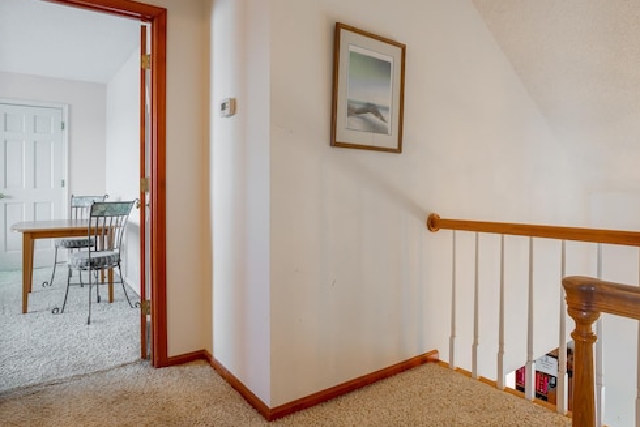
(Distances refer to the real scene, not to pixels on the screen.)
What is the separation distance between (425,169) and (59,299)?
11.2ft

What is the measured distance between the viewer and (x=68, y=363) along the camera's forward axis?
2.27m

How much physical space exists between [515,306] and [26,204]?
5584 mm

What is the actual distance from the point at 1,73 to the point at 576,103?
606cm

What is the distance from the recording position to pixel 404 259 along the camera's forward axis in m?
2.24

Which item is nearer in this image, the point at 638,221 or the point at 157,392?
the point at 157,392

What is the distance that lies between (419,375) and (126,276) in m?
3.28

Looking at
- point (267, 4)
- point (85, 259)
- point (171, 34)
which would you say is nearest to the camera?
point (267, 4)

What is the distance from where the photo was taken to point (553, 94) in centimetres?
292

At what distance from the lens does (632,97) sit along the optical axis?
2587 millimetres

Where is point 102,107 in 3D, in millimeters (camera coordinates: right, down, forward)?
(-2931, -1429, 5165)

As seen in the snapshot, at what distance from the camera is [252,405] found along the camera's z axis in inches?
72.8

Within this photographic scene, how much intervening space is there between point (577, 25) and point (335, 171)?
5.94ft

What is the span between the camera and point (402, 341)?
2.25 meters

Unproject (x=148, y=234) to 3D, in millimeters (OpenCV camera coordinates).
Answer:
(-1042, 125, 2344)

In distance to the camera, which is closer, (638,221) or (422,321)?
(422,321)

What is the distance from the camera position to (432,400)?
1.93 m

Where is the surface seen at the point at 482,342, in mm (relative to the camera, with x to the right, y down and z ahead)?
(1133, 899, 2746)

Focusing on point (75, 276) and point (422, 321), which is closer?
point (422, 321)

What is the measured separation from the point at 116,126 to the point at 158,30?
2940 mm

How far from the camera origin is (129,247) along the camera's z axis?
4.07 m

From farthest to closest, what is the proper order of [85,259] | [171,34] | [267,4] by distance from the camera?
[85,259] → [171,34] → [267,4]

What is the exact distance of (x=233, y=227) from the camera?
202cm
